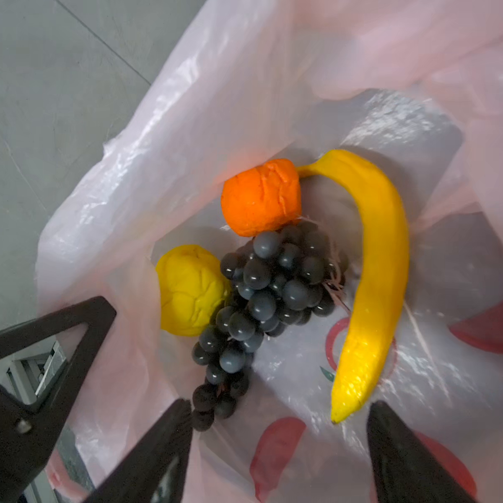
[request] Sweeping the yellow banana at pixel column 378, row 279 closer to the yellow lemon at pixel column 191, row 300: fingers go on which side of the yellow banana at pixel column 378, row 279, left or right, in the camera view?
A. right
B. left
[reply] A
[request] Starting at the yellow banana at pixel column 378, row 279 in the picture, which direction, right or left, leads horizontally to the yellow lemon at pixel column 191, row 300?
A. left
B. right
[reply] A
